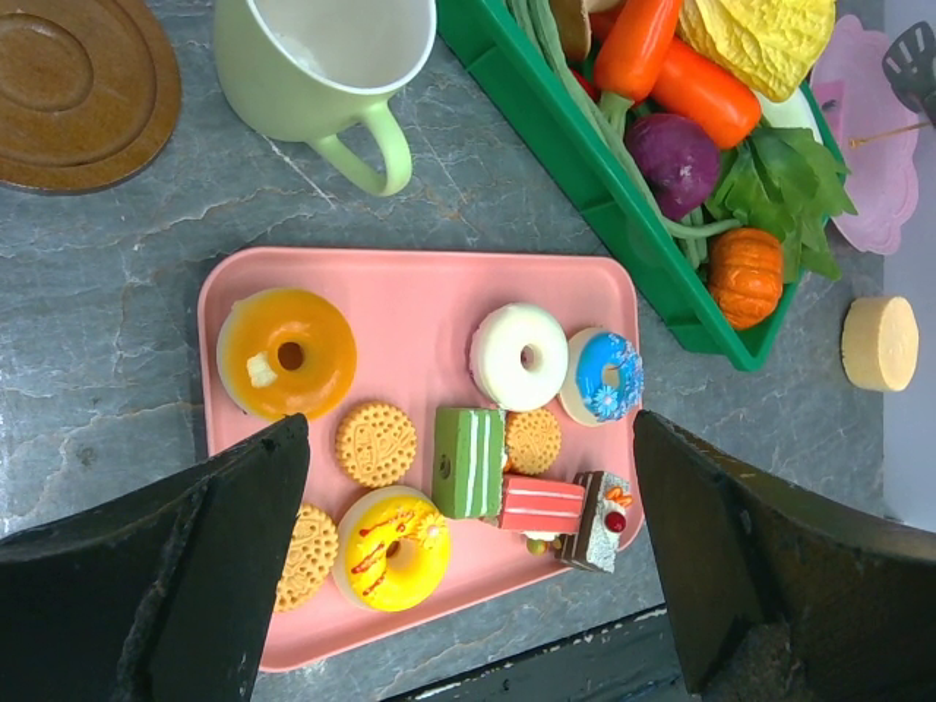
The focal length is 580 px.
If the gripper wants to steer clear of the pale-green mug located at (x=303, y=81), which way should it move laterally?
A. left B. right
B.
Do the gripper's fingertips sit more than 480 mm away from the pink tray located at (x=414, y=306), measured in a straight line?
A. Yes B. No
B.
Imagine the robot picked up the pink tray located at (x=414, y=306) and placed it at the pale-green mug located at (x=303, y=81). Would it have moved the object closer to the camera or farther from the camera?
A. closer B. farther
A.
